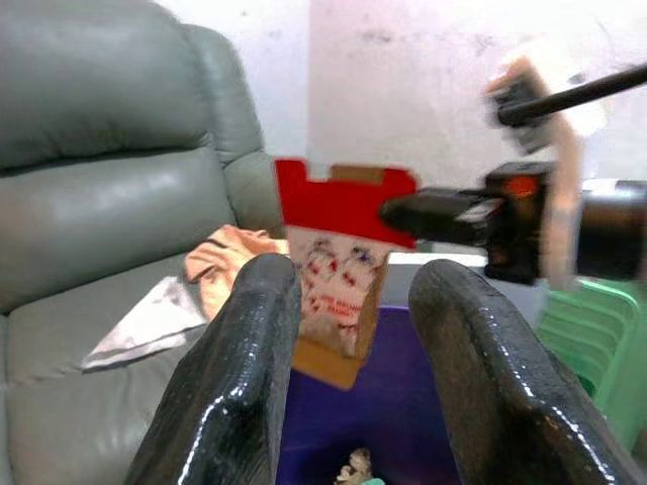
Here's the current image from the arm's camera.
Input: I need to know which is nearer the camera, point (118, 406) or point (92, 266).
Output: point (118, 406)
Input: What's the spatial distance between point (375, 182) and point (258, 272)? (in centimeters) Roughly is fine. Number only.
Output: 19
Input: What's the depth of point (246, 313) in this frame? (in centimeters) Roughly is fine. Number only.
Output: 7
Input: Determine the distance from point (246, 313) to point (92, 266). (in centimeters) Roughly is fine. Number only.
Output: 94
